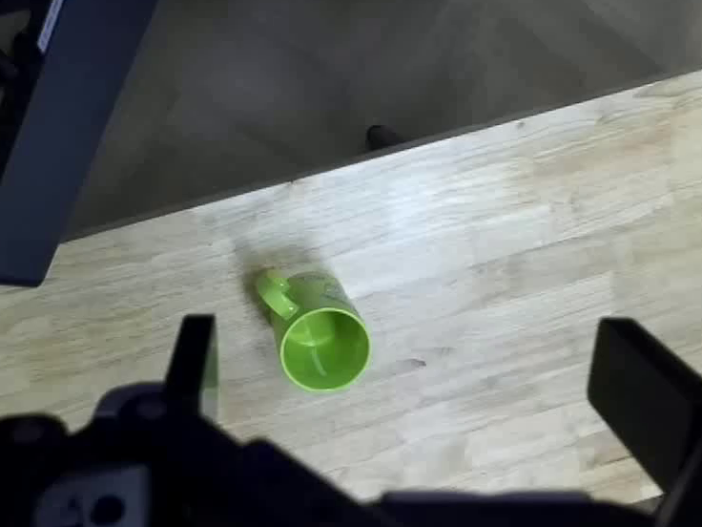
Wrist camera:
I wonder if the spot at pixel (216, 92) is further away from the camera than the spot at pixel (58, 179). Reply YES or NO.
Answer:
YES
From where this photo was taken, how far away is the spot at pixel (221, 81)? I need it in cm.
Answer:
129.3 cm
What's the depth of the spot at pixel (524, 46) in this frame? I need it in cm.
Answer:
139.8 cm
